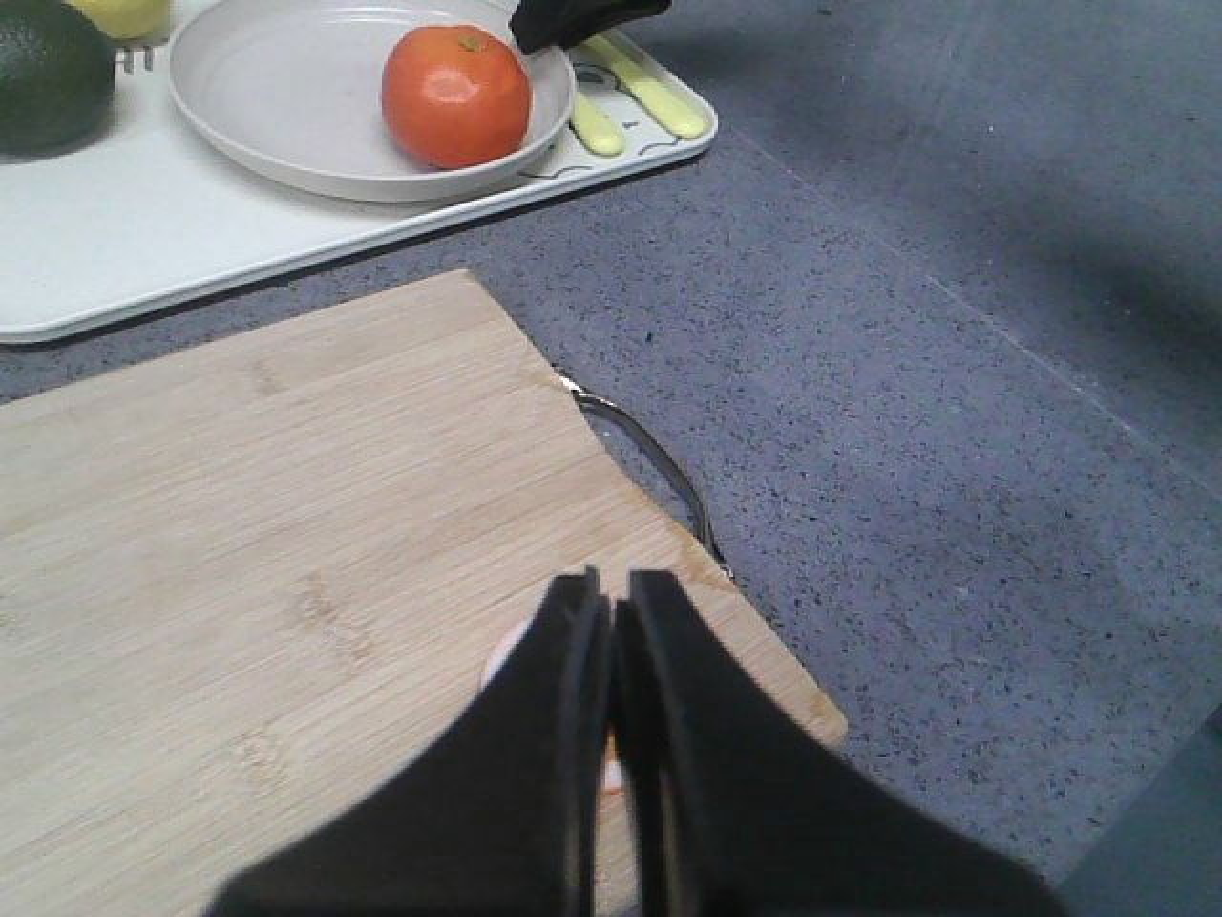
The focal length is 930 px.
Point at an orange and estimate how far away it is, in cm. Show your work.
Location: (455, 98)
Edges: (380, 101), (531, 93)
Size in pixels = √((531 − 380)² + (101 − 93)²) = 151 px
Real size ≈ 6.9 cm
Distance = focal length × real size ÷ size in pixels = 930 × 6.9 ÷ 151 = 42.5 cm
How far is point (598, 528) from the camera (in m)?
0.318
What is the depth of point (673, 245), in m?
0.456
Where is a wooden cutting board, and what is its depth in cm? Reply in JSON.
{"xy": [289, 575], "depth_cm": 29.0}
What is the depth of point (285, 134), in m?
0.466
